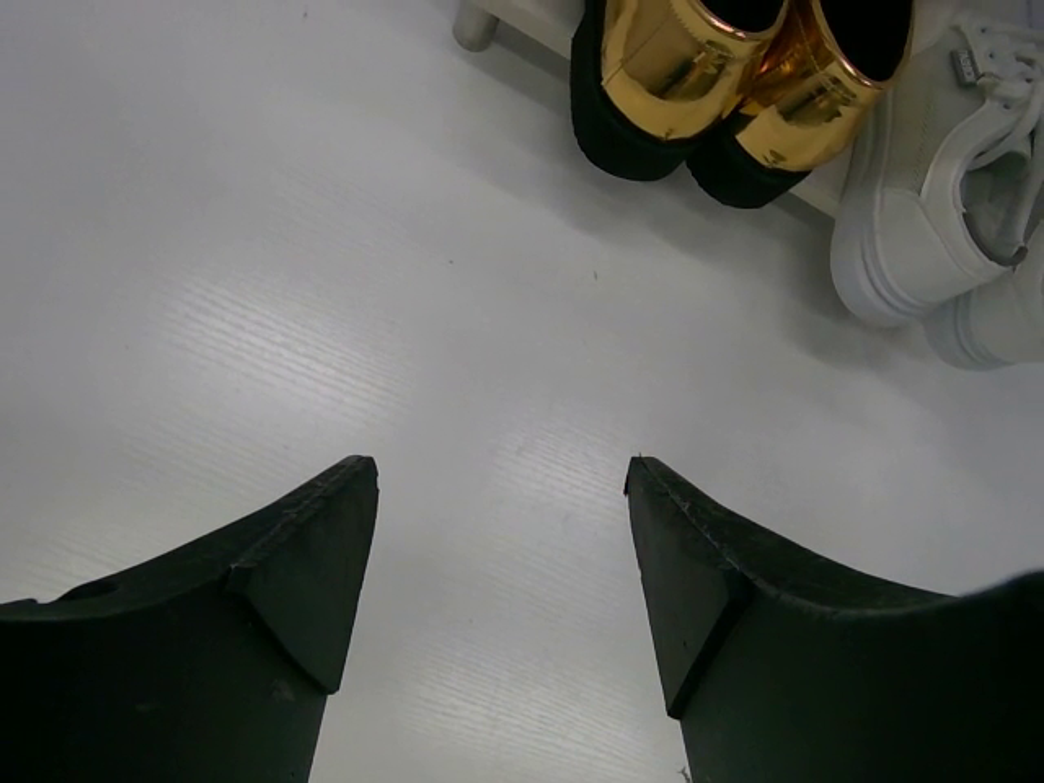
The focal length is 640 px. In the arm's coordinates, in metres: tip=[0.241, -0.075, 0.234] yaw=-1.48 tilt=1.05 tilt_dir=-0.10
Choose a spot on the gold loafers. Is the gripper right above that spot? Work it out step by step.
Gold loafers: at (734, 82)
Where the gripper would land: (393, 478)
Offset right in the image ~ 0.127 m
Offset up in the image ~ 0.169 m
Image right, in the arm's axes = (cos(yaw), sin(yaw)) = (cos(-1.48), sin(-1.48)) = (0.091, -0.996)
Image up, in the arm's axes = (-sin(yaw), cos(yaw)) = (0.996, 0.091)
Move = offset right * image right + offset up * image up = 0.127 * (0.091, -0.996) + 0.169 * (0.996, 0.091) = (0.180, -0.111) m
Goal = tip + move = (0.241, -0.075) + (0.180, -0.111) = (0.421, -0.186) m
Distance to move = sqrt(0.180**2 + (-0.111)**2) = 0.211 m
Lined up (within 0.02 m)? 0.211 >= 0.02, so no
